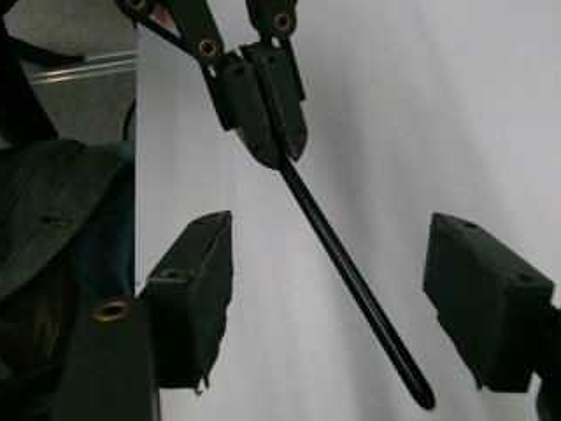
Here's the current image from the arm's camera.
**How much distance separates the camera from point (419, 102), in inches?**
10.2in

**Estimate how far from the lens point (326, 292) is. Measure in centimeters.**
21.0cm

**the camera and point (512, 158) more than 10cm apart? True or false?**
true

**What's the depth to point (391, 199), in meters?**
0.230m

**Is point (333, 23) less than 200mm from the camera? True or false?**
false

